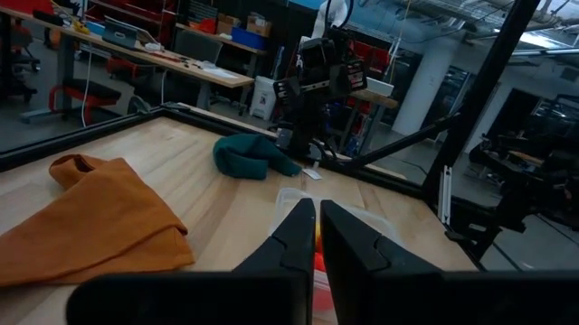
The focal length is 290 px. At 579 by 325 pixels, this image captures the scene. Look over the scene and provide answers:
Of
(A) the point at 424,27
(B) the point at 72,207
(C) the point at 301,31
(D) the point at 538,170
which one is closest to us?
(B) the point at 72,207

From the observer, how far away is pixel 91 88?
2538 millimetres

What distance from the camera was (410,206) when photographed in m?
0.720

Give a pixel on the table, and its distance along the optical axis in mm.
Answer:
(240,212), 456 mm

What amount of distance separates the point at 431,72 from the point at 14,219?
583.1 centimetres

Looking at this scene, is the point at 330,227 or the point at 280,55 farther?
the point at 280,55

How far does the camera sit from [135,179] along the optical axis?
1.237 ft

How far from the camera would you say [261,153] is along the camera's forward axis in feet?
2.051

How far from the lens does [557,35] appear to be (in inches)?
180.47

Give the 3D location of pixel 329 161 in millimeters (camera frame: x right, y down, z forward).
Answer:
(102, -12, 775)

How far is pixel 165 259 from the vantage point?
0.985 ft

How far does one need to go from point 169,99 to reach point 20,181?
2.363m

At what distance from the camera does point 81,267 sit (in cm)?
26.9

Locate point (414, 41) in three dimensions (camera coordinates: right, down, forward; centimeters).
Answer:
(215.7, -217.7, 507.8)

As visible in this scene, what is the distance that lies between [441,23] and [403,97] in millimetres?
1322

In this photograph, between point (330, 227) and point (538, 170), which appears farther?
point (538, 170)

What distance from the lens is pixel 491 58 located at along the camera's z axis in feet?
2.143

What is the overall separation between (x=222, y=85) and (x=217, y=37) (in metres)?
2.796
